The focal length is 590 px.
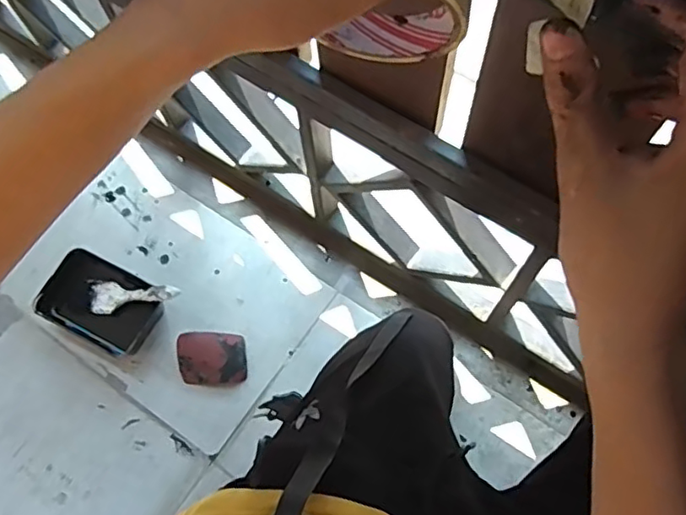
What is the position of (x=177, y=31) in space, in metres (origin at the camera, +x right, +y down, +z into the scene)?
(-0.062, -0.085, 0.228)

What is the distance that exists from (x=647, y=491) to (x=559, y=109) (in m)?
0.170

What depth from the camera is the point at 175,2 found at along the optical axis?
228 millimetres

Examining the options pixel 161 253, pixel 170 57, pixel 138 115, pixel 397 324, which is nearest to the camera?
pixel 170 57

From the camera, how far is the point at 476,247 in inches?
27.56

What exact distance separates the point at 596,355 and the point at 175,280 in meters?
0.815

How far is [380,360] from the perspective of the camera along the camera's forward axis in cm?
69.7

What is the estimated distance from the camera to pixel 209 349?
90.0 cm

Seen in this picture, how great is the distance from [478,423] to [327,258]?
348 millimetres

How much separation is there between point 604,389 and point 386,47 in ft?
0.688

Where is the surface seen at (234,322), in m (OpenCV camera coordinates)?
(-0.170, 0.101, 0.942)

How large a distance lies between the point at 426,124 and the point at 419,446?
1.049 ft

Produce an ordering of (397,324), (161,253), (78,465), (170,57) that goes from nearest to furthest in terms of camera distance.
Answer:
(170,57) < (397,324) < (78,465) < (161,253)

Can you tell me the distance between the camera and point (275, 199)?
1.001m

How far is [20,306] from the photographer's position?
95.3cm

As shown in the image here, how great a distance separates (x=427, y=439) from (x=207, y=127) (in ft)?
1.956

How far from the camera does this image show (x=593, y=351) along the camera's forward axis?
0.249 meters

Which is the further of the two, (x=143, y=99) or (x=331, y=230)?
(x=331, y=230)

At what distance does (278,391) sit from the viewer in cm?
89.5

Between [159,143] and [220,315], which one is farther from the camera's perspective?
[159,143]

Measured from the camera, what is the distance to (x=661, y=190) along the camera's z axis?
0.728 feet

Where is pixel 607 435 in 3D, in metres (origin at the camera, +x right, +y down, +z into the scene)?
(0.118, 0.079, 0.259)
